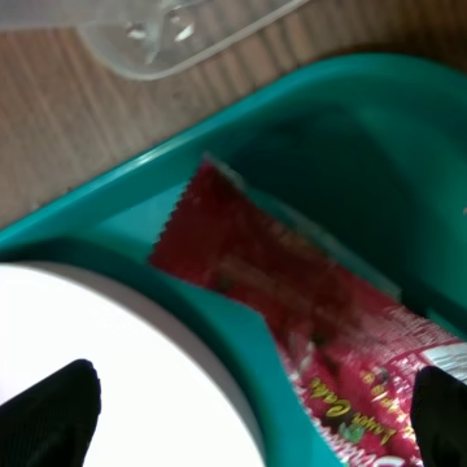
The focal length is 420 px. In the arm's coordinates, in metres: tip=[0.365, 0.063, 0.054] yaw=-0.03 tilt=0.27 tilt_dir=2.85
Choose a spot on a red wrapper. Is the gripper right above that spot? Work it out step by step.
Red wrapper: at (357, 344)
Spot straight below the gripper: (286, 302)
Offset right in the picture ≈ 0.022 m
Offset up in the picture ≈ -0.015 m
Picture right, in the arm's axes = (cos(yaw), sin(yaw)) = (cos(-0.03), sin(-0.03)) = (1.000, -0.030)
Picture up, in the arm's axes = (-sin(yaw), cos(yaw)) = (0.030, 1.000)
Move = offset right × picture right + offset up × picture up = 0.022 × (1.000, -0.030) + (-0.015) × (0.030, 1.000) = (0.022, -0.016) m
Target = tip + move = (0.365, 0.063) + (0.022, -0.016) = (0.387, 0.047) m
Length of the move = √(0.022² + (-0.016)²) = 0.027 m
Lined up (within 0.02 m)? 0.027 ≥ 0.02, so no
